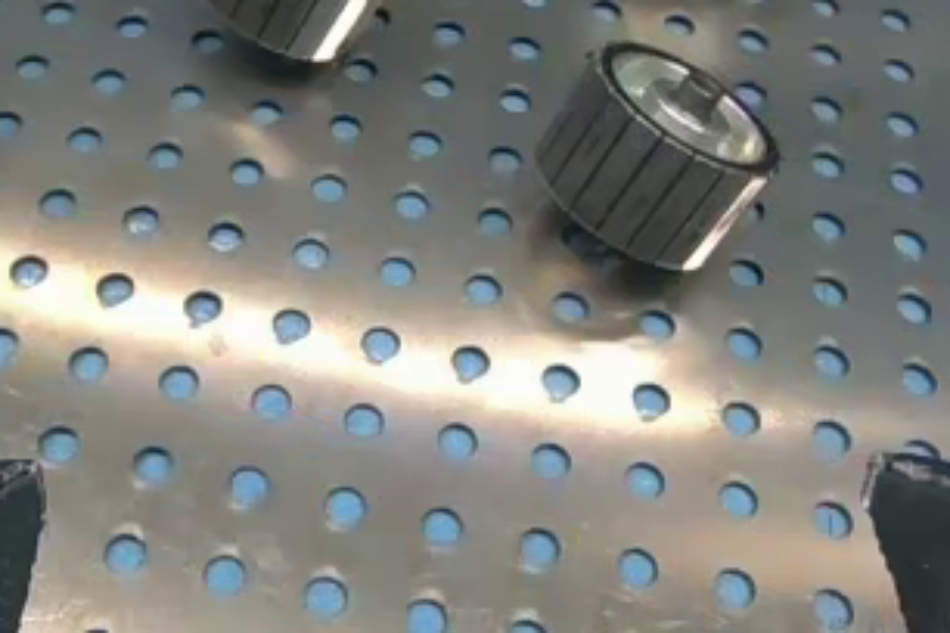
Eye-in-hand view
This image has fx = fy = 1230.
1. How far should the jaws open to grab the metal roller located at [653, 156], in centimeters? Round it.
3
